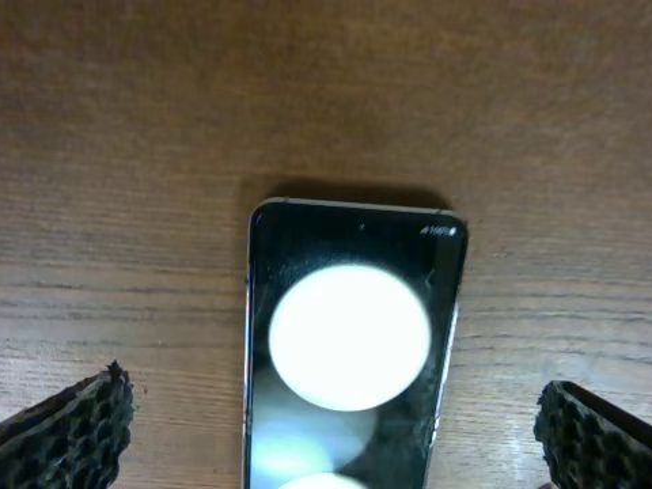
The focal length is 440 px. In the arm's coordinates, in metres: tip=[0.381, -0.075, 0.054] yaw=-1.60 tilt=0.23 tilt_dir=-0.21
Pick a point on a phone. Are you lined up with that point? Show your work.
Phone: at (357, 264)
Where the gripper would land: (334, 307)
Error right in the picture: about 0.008 m
Error up in the picture: about 0.015 m
Picture right, in the arm's axes = (cos(yaw), sin(yaw)) = (cos(-1.60), sin(-1.60)) = (-0.029, -1.000)
Picture up, in the arm's axes = (-sin(yaw), cos(yaw)) = (1.000, -0.029)
Move = error right * picture right + error up * picture up = 0.008 * (-0.029, -1.000) + 0.015 * (1.000, -0.029) = (0.015, -0.008) m
New position = tip + move = (0.381, -0.075) + (0.015, -0.008) = (0.396, -0.083) m
Distance to move = sqrt(0.015^2 + (-0.008)^2) = 0.017 m
Lined up (within 0.02 m)? 0.017 < 0.02, so yes
